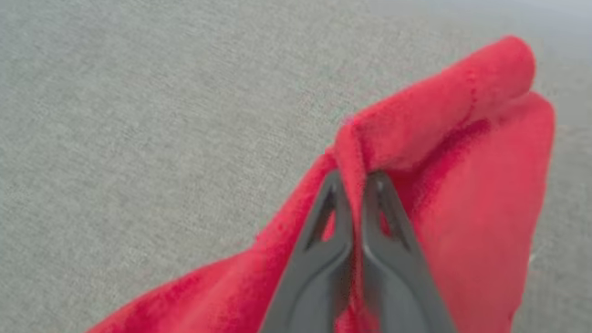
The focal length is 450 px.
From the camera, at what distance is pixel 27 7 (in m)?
0.339

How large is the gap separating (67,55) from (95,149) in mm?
83

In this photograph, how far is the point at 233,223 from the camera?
232 millimetres

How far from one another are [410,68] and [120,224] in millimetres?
185

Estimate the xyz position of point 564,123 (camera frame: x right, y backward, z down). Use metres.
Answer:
(0.152, -0.234, -0.025)

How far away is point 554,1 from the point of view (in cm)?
37.9

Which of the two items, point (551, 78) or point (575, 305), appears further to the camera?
point (551, 78)

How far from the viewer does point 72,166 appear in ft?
0.864

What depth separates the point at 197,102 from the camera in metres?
0.271

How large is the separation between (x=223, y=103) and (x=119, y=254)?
99mm

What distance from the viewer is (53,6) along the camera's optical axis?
0.335m

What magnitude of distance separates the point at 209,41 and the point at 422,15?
14.4cm

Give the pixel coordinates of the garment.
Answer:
[463,134]

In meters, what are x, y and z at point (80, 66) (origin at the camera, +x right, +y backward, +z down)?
(-0.137, -0.300, -0.065)

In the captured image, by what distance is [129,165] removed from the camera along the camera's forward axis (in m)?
0.258

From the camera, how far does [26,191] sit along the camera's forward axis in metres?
0.261
